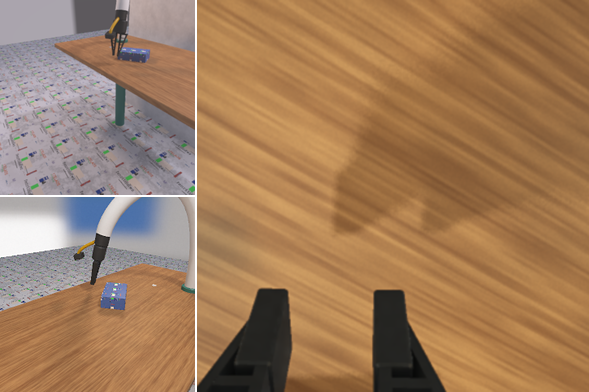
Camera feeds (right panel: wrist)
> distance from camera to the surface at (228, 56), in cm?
roughly 14.2 cm
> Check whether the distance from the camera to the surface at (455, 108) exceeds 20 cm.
no
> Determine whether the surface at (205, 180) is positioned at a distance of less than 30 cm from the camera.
yes
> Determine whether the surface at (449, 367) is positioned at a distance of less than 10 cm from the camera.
no
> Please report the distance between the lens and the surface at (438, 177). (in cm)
roughly 15.8 cm
